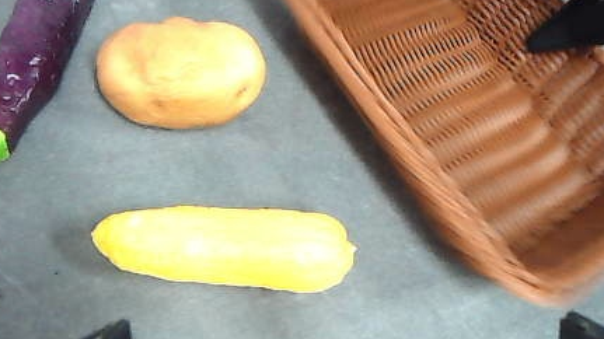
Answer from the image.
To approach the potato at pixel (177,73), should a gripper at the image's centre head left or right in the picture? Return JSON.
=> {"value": "left"}
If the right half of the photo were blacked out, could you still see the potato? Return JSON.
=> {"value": "yes"}
